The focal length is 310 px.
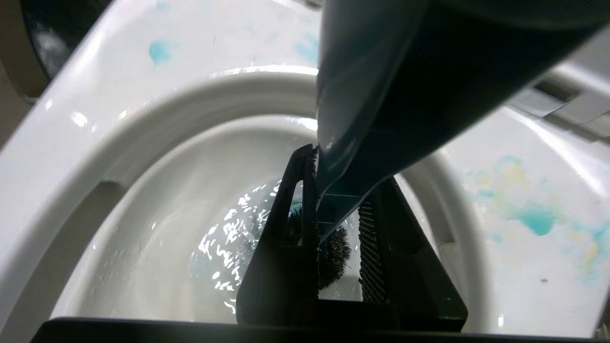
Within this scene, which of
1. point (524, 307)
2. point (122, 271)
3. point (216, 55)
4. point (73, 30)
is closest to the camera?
point (524, 307)

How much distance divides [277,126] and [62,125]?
0.14 m

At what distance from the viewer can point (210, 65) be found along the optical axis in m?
0.21

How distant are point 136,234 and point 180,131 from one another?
0.328 ft

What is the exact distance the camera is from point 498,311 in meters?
0.18

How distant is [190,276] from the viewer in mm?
301

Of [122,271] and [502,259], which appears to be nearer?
[502,259]

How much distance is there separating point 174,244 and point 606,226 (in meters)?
0.33

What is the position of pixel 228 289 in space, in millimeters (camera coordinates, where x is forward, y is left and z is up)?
(325, 83, -124)

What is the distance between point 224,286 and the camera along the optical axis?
1.059 feet

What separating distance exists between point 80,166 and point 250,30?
0.14 metres

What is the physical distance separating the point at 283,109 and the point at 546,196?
188 millimetres

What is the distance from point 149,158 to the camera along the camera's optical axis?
0.760 feet

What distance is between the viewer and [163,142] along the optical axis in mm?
231

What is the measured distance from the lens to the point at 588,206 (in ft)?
0.63

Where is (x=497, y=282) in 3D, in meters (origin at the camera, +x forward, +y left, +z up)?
(0.181, -0.114, -0.065)

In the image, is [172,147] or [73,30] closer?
[172,147]

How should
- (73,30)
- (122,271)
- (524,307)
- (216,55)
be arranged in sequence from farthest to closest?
(73,30) → (122,271) → (216,55) → (524,307)

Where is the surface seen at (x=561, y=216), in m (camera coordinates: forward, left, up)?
(0.187, -0.159, -0.026)

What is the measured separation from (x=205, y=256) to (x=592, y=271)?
0.30 m

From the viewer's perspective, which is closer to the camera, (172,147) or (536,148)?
(536,148)

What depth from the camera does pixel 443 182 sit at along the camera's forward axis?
0.679ft

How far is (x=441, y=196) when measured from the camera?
0.22 meters
